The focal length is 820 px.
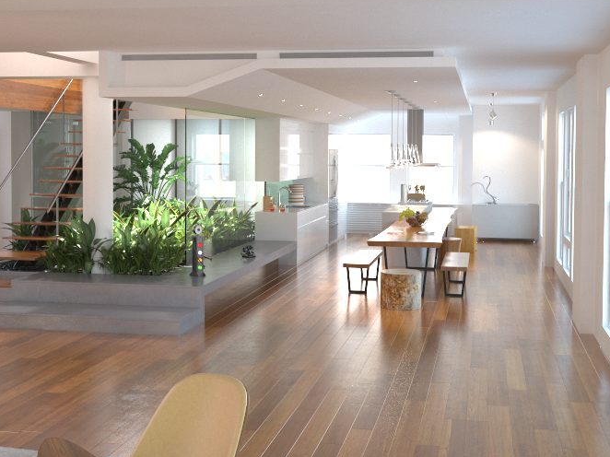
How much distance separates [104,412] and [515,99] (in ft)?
35.2

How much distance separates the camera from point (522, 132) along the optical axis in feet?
52.9

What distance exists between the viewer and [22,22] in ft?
20.3

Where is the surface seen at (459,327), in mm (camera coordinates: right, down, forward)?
(1550, 992, 8194)

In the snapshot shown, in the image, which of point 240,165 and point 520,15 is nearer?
point 520,15

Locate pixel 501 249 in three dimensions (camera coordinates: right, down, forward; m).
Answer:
(3.58, 0.38, 14.75)

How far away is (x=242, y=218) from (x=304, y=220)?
1.32m

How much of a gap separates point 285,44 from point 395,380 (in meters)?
3.08

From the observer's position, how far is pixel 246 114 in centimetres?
1155

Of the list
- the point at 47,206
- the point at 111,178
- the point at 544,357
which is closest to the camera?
the point at 544,357

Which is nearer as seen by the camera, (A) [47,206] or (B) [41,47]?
(B) [41,47]

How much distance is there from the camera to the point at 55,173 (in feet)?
38.4

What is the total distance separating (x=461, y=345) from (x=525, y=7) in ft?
11.1

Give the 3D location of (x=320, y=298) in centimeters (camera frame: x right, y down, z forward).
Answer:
(19, 83, 980)

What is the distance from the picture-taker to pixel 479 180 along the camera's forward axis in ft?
53.8

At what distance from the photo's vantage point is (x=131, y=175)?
41.4 ft

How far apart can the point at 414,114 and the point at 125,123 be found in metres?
5.00

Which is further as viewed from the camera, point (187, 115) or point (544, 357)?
point (187, 115)

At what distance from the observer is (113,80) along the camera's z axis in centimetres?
805

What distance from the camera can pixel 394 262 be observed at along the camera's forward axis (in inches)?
495

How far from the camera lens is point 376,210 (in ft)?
57.3

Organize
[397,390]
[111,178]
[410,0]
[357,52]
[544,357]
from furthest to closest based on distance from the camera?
[111,178] > [357,52] > [544,357] > [397,390] > [410,0]

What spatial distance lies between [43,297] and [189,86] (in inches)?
112
